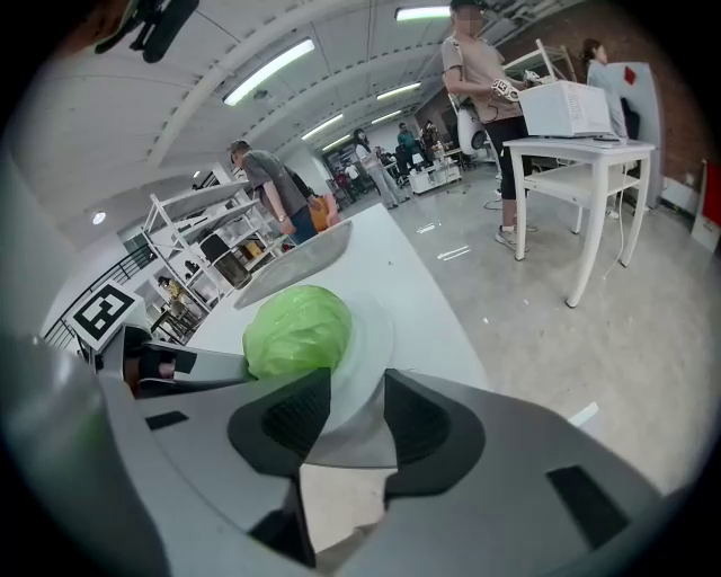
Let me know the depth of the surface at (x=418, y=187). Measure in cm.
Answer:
Around 297.6 cm.
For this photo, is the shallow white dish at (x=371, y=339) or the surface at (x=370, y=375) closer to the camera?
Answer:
The surface at (x=370, y=375).
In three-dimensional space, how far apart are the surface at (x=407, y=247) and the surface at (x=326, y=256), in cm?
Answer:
Around 18.0 cm.
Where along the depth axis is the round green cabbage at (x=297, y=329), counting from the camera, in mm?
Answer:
Around 109 mm.
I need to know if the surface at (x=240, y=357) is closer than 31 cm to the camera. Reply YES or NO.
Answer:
YES.
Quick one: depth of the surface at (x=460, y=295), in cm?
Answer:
Around 102.8 cm.
